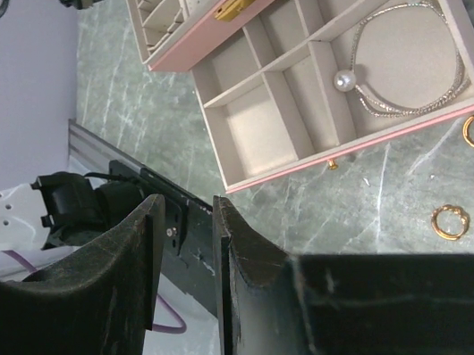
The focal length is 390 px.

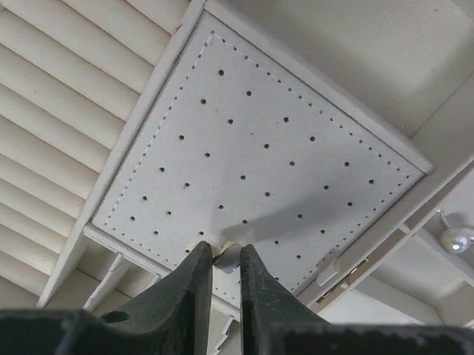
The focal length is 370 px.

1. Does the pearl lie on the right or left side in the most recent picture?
right
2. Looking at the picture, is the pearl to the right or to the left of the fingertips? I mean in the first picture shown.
right
